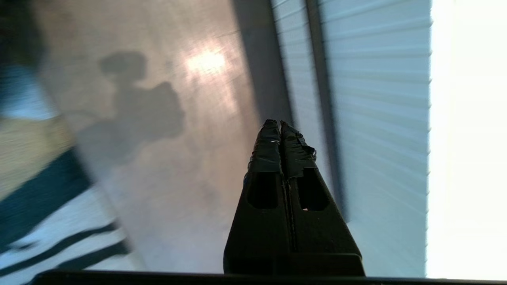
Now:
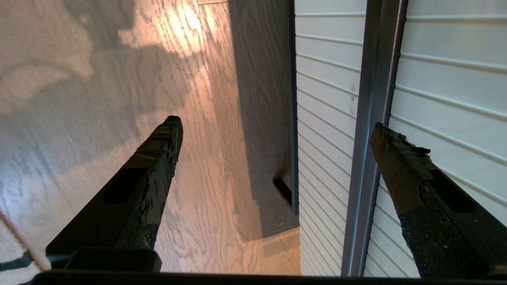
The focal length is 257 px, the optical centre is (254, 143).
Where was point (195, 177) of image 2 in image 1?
[229, 156]
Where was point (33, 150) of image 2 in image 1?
[123, 140]
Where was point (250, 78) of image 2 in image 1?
[261, 78]
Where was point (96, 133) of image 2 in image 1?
[161, 126]
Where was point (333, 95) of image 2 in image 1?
[308, 69]
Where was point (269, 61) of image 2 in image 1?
[274, 64]
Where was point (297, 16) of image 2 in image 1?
[282, 27]
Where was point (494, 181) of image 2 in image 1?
[369, 78]
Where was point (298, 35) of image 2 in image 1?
[285, 39]
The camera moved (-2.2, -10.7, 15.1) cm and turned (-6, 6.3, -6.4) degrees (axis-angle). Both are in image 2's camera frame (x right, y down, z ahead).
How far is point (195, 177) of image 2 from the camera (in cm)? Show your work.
Match in image 1: (229, 156)
Lens distortion: small
Without the rotation = (229, 156) rotated by (6, -6.3, 6.4) degrees = (200, 125)
Shift in y = 125 - 177 = -52 px
Pixels from centre = 125 - 143 = -18 px
Depth = (focal length · move down - pixels from centre · move ahead) / shift = (257 · (-10.7) - (-18) · 15.1) / (-52) = (-2749.9 - (-271.8)) / (-52) = -2478.1 / (-52) = 47.7 cm
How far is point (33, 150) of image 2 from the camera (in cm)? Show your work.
Match in image 1: (123, 140)
Lens distortion: small
Without the rotation = (123, 140) rotated by (6, -6.3, 6.4) degrees = (86, 94)
Shift in y = 94 - 150 = -56 px
Pixels from centre = 94 - 143 = -49 px
Depth = (focal length · move down - pixels from centre · move ahead) / shift = (257 · (-10.7) - (-49) · 15.1) / (-56) = (-2749.9 - (-739.9)) / (-56) = -2010 / (-56) = 35.9 cm
